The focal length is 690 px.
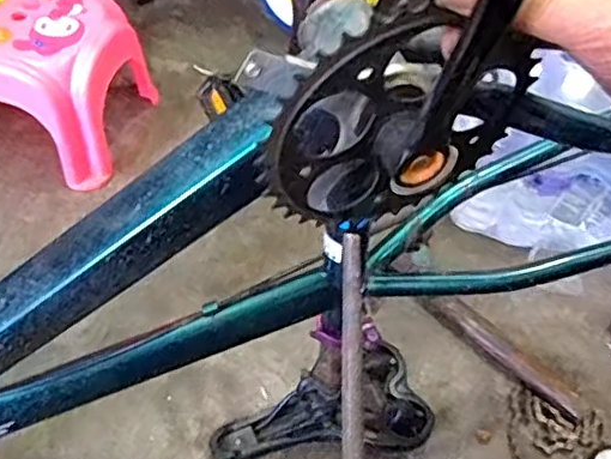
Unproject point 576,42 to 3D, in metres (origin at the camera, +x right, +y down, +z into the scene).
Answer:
(0.104, -0.072, 0.277)

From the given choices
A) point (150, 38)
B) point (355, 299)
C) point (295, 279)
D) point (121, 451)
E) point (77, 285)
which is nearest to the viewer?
point (355, 299)

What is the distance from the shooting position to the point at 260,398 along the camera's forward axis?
2.580 ft

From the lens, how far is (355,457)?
345 millimetres

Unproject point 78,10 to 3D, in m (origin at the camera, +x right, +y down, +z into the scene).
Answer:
(-0.299, -0.287, 0.912)

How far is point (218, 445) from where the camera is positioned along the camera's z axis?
2.362 ft

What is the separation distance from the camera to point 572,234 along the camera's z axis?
0.953 meters

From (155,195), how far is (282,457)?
460 mm

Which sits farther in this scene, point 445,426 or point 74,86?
point 74,86

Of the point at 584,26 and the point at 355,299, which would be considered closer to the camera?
the point at 584,26

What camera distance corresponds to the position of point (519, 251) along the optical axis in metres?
0.974

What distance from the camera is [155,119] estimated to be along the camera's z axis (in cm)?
103.3

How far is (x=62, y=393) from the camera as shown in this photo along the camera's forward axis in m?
0.514

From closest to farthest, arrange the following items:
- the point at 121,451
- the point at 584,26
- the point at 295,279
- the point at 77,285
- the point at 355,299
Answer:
the point at 584,26, the point at 355,299, the point at 77,285, the point at 295,279, the point at 121,451

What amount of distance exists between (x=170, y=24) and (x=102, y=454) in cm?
74.3

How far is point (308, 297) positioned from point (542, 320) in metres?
0.479

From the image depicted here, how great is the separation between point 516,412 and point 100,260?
0.593 metres

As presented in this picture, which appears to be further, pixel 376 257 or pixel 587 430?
pixel 587 430

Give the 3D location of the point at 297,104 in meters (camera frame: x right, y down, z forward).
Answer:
(-0.004, -0.054, 0.303)

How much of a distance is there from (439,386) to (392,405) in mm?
79

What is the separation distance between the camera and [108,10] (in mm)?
925

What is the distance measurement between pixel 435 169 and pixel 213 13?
0.959 meters

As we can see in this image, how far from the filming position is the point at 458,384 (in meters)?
0.831
